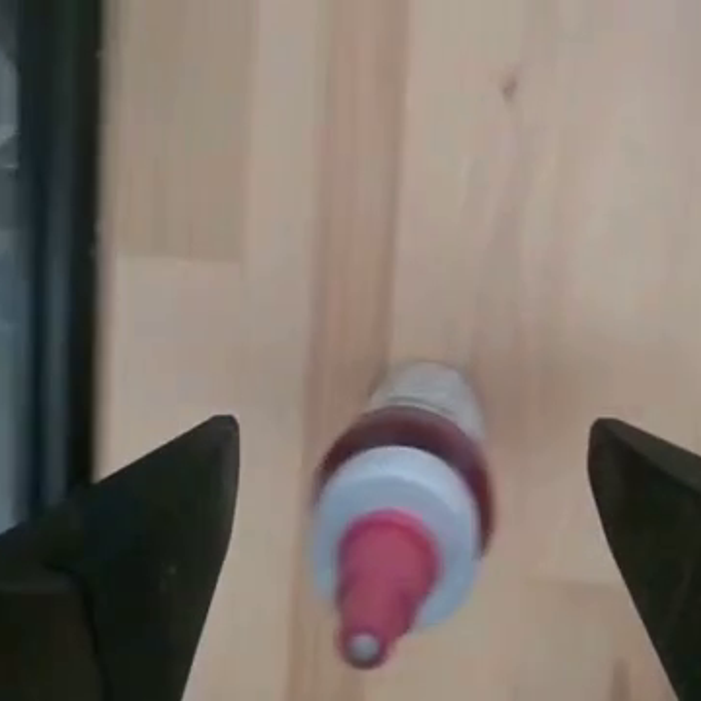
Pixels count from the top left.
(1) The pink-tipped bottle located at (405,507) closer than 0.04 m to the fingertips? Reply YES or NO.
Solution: YES
